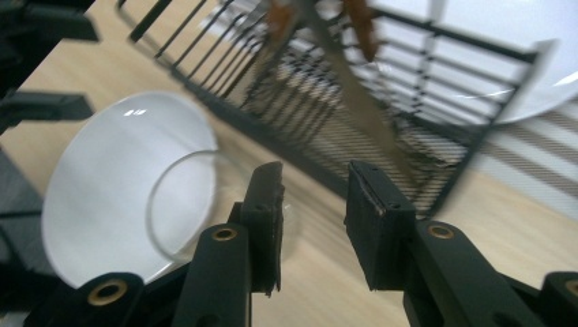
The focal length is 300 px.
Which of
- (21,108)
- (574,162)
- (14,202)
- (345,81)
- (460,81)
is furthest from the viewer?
(14,202)

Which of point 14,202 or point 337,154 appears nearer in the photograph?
point 337,154

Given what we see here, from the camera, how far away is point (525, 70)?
0.377 feet

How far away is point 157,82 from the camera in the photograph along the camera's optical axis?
35.5 cm

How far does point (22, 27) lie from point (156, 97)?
4.75 inches

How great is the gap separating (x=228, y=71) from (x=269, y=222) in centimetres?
28.8

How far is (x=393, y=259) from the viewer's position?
75 mm

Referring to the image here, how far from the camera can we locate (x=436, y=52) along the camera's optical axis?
0.858 feet

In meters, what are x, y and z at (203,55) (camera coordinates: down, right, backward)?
(-0.129, -0.100, -0.348)

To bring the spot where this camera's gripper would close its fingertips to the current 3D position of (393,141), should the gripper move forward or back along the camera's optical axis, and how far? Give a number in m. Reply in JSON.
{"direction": "forward", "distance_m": 0.061}

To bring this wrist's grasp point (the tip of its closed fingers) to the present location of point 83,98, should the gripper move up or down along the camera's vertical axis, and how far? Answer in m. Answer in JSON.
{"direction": "up", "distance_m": 0.050}

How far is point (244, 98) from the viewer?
29.8cm

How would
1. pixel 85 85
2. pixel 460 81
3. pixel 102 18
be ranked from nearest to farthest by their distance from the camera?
pixel 460 81 < pixel 85 85 < pixel 102 18

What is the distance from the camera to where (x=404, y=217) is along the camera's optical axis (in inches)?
2.79

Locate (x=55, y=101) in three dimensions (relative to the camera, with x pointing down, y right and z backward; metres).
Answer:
(-0.040, -0.148, -0.186)

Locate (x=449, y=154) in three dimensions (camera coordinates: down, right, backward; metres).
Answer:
(-0.008, 0.128, -0.235)

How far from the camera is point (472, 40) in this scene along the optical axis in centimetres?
12.5

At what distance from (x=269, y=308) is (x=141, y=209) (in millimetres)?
158

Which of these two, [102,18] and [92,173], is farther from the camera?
[102,18]

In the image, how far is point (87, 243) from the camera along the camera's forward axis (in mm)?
288

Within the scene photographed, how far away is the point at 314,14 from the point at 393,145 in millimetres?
92

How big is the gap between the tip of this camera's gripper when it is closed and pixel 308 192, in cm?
14.6

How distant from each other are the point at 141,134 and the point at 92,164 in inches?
2.58

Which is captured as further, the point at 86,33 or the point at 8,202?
the point at 8,202

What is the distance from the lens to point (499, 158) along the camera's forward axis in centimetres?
22.4

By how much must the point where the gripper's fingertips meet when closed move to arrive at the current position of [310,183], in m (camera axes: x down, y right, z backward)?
(0.010, 0.010, -0.148)

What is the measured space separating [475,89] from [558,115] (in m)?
0.060
